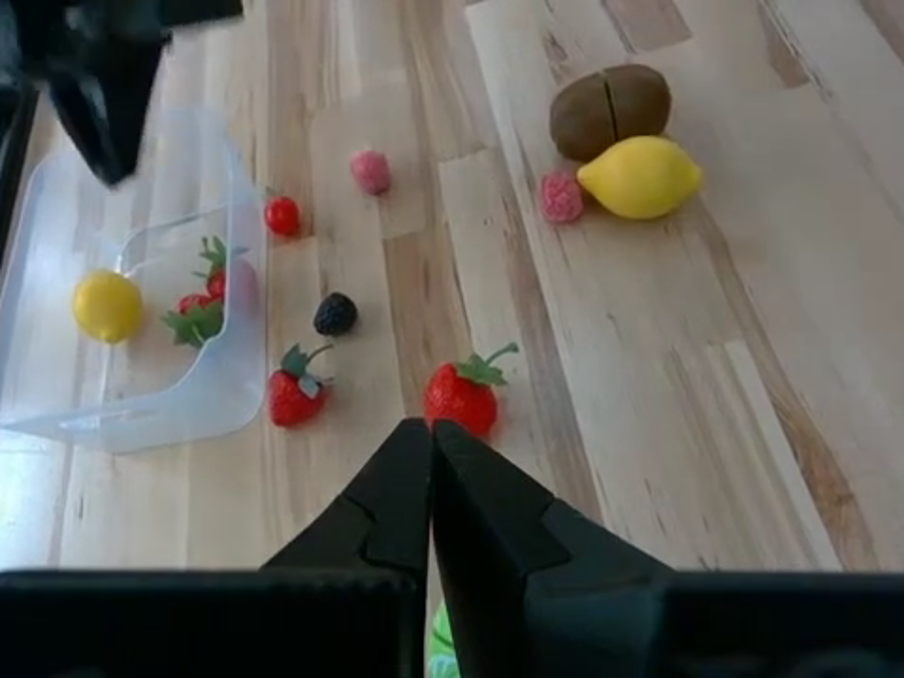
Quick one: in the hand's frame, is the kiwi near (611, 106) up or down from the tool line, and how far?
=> up by 0.065 m
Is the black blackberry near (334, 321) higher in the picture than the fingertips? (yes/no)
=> yes
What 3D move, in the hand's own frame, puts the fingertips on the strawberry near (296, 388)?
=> left by 0.059 m, down by 0.082 m, forward by 0.210 m
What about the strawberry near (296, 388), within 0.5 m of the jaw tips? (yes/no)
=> yes
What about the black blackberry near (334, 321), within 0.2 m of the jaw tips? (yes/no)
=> no
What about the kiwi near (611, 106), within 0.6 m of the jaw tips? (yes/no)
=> yes
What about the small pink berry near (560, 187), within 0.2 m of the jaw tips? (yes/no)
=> no
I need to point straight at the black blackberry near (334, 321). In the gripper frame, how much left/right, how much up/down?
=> left by 0.039 m, down by 0.051 m
